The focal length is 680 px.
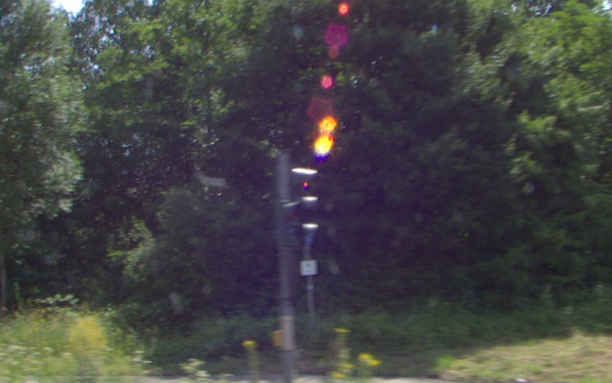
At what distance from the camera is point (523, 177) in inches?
690

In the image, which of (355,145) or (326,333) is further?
(355,145)

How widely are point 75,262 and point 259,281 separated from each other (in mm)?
7157

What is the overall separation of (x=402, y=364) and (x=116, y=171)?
17613 mm

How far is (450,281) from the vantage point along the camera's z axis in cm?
1732

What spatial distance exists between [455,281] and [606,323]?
12.0 feet

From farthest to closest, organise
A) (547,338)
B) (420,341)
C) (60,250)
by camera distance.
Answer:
(60,250)
(547,338)
(420,341)

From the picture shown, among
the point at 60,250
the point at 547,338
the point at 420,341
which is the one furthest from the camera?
the point at 60,250

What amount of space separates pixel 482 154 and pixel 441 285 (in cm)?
365

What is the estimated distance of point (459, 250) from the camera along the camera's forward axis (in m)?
18.6

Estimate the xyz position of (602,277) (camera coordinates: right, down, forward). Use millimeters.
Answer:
(8259, 2328, 19176)

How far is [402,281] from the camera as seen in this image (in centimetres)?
1729

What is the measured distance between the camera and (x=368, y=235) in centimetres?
1846

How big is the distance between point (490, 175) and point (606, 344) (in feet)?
15.5

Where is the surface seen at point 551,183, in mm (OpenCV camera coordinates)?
(6438, -170, 18292)

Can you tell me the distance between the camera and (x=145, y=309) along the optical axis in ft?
51.6

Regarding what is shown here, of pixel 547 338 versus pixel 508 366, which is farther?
pixel 547 338

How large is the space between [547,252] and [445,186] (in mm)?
3287

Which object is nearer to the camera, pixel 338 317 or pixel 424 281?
pixel 338 317

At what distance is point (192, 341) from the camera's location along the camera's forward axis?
47.2ft

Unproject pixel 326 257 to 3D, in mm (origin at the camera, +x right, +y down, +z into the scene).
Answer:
(521, 1643, 17503)

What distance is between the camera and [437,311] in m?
16.4

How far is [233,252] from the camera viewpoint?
1625 centimetres
